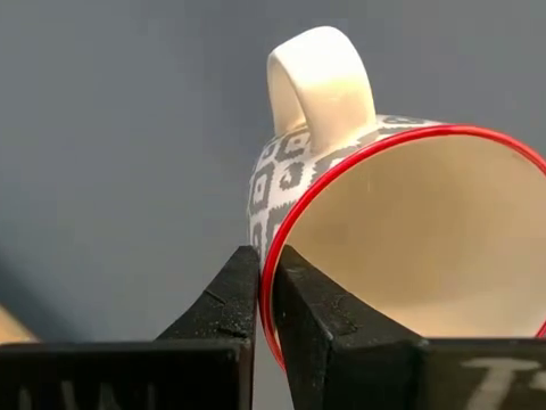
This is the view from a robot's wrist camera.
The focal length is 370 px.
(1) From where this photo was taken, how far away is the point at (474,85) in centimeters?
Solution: Estimated at 26.0 centimetres.
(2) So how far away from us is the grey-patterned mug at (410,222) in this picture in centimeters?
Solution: 13.4 centimetres.
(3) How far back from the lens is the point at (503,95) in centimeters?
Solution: 26.1 centimetres, roughly.
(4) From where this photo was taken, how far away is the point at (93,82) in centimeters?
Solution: About 26.5 centimetres.
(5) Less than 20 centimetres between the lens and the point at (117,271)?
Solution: No.
